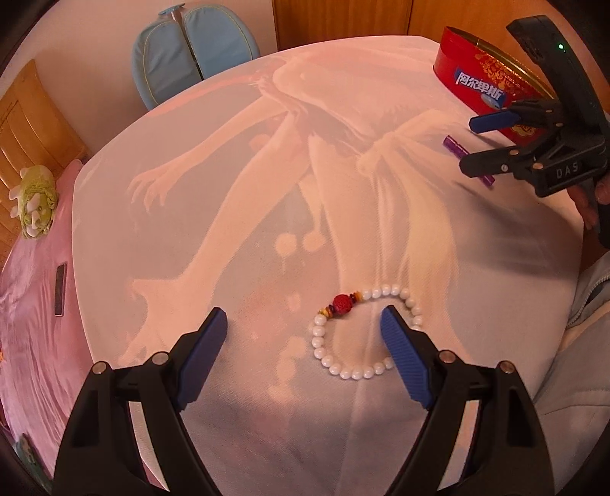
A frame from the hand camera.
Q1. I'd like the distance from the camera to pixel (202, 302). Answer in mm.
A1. 126 mm or so.

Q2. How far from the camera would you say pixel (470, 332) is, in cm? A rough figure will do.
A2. Looks like 11 cm.

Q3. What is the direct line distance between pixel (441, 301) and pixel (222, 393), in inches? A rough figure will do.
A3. About 5 in apart.

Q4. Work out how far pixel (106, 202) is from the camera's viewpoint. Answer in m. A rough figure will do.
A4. Depth: 0.16 m.

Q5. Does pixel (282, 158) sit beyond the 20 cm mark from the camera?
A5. no

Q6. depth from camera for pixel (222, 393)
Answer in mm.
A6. Depth: 105 mm.

